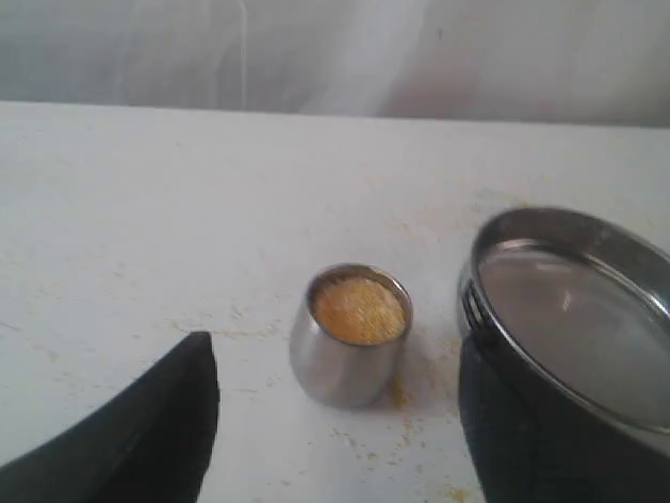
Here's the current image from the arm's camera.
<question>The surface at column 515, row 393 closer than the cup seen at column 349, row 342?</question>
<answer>Yes.</answer>
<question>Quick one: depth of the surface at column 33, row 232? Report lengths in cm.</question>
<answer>42.0 cm.</answer>
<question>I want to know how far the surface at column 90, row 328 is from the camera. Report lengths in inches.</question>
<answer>14.2 in.</answer>
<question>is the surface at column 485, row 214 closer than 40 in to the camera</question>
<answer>Yes.</answer>
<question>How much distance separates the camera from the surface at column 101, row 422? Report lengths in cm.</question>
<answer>8.1 cm.</answer>
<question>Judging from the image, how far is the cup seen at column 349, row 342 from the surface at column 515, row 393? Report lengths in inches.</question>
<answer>8.1 in.</answer>
